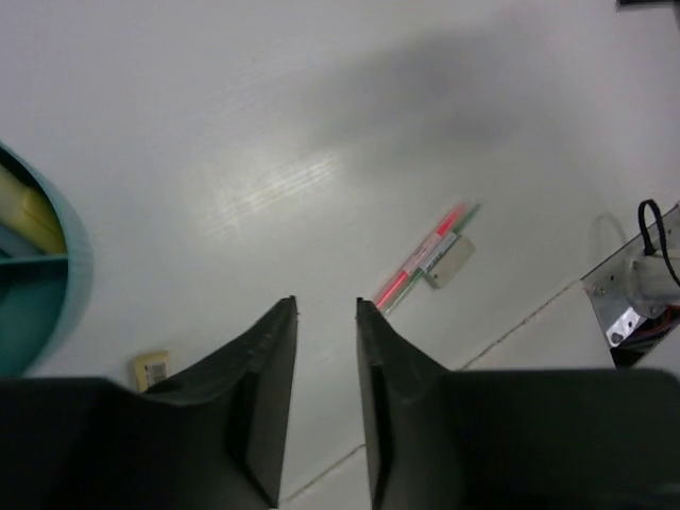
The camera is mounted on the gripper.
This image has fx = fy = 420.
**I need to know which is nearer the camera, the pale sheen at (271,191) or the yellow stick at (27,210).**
yellow stick

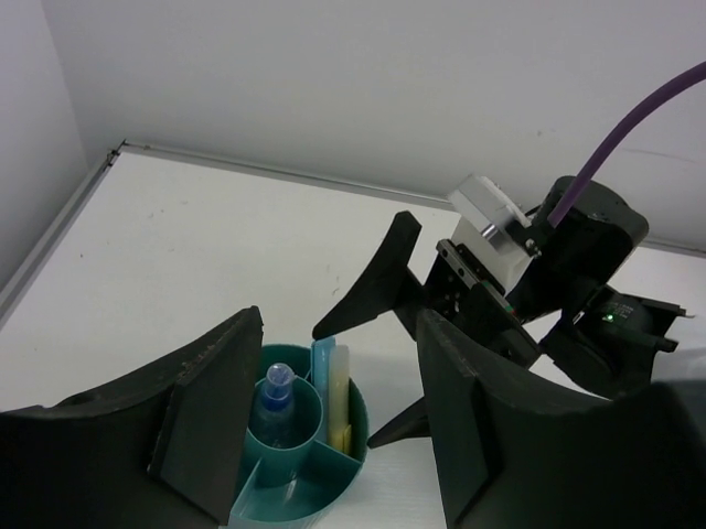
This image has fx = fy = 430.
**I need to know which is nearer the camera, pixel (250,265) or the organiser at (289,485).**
organiser at (289,485)

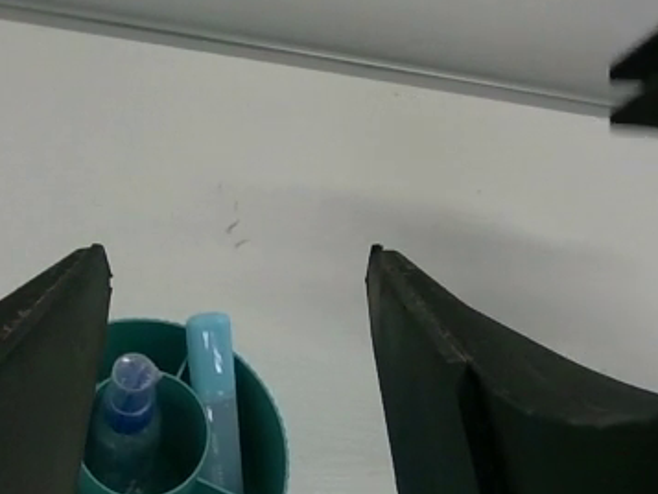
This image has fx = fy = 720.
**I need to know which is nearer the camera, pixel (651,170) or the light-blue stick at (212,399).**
light-blue stick at (212,399)

